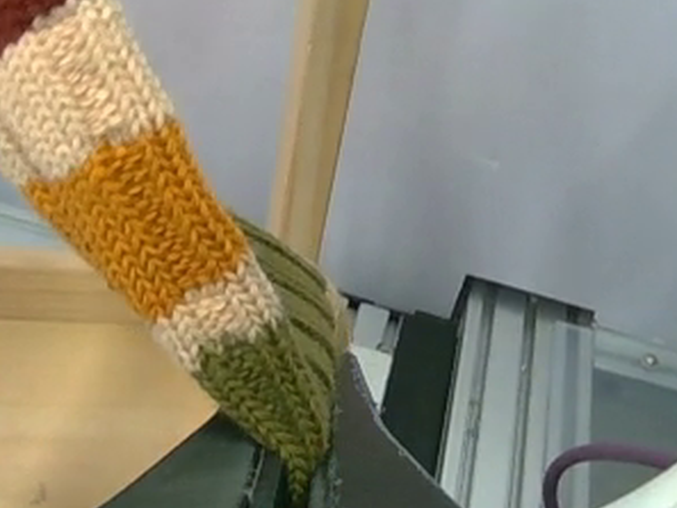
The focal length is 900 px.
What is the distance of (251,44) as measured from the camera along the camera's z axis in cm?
54.4

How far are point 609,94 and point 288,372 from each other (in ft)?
1.497

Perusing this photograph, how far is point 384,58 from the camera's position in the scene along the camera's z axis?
1.747 ft

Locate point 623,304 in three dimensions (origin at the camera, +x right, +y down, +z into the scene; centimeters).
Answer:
(19.7, 3.5, 61.7)

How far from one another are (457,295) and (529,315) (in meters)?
0.053

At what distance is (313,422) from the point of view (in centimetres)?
10.4

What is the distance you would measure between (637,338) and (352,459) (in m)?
0.573

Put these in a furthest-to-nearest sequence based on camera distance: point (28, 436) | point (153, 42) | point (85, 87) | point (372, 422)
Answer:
1. point (153, 42)
2. point (28, 436)
3. point (372, 422)
4. point (85, 87)

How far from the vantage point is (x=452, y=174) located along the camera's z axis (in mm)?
578

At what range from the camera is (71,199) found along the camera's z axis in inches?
3.36

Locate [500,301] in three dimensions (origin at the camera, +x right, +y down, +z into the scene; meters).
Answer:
(0.115, 0.034, 0.635)

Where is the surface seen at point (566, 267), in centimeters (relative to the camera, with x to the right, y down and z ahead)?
(15.4, 0.9, 60.7)

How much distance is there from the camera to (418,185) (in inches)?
23.25

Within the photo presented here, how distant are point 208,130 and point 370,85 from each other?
0.117 m

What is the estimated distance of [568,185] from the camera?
0.563m

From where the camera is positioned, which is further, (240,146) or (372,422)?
(240,146)

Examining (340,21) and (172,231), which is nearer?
(172,231)

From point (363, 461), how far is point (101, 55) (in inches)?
1.92

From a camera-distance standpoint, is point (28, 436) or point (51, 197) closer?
point (51, 197)

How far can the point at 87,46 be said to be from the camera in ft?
0.269

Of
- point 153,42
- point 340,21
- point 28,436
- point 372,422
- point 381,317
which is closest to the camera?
point 372,422

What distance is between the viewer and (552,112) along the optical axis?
1.747ft

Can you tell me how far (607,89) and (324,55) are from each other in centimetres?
28.1
